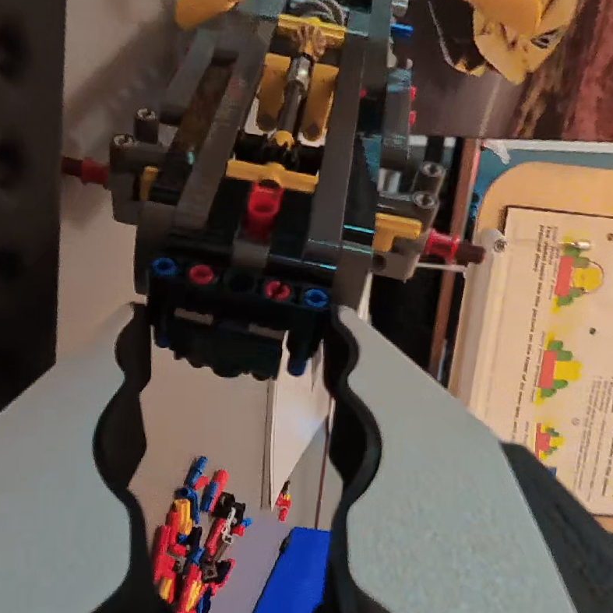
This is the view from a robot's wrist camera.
When you look at this picture and think about how far things are from the camera, which would you say is nearer, the spot at (429, 553) or the spot at (554, 246)?
Answer: the spot at (429, 553)
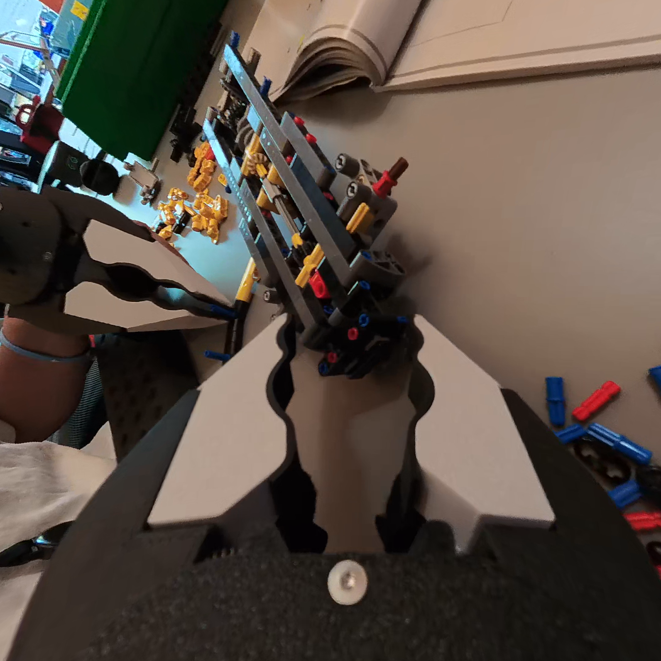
When you look at this picture and think about how far things are from the camera, which would you say is nearer, the spot at (2, 136) or the spot at (239, 148)?
Answer: the spot at (239, 148)
